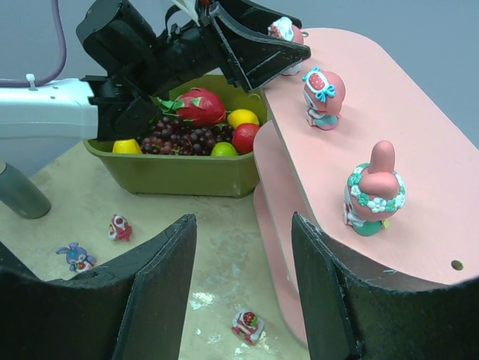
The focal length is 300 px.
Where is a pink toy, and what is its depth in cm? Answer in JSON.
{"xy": [325, 89], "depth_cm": 27.4}
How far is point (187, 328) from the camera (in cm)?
52.7
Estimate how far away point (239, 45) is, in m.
0.314
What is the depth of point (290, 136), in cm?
31.3
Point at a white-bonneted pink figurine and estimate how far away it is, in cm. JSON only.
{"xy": [281, 29], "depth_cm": 33.8}
